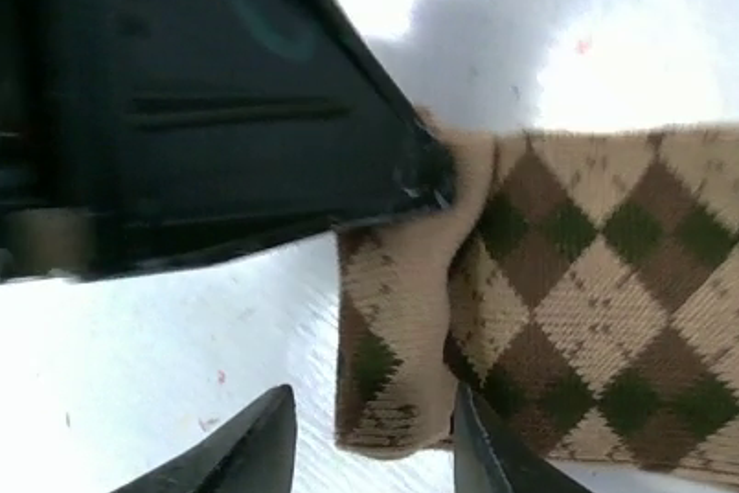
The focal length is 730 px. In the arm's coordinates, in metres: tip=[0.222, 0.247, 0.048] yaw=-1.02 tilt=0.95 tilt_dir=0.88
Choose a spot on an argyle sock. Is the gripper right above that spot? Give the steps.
Argyle sock: at (732, 304)
Spot straight below the gripper: (403, 400)
Error right in the picture ≈ 0.068 m
Error up in the picture ≈ 0.021 m
Picture right, in the arm's axes = (cos(yaw), sin(yaw)) = (cos(-1.02), sin(-1.02)) = (0.523, -0.852)
Picture up, in the arm's axes = (-sin(yaw), cos(yaw)) = (0.852, 0.523)
Move = error right × picture right + error up × picture up = 0.068 × (0.523, -0.852) + 0.021 × (0.852, 0.523) = (0.053, -0.047) m
New position = tip + move = (0.222, 0.247) + (0.053, -0.047) = (0.275, 0.200) m
Length of the move = √(0.053² + (-0.047)²) = 0.071 m
Lined up (within 0.02 m)? 0.071 ≥ 0.02, so no
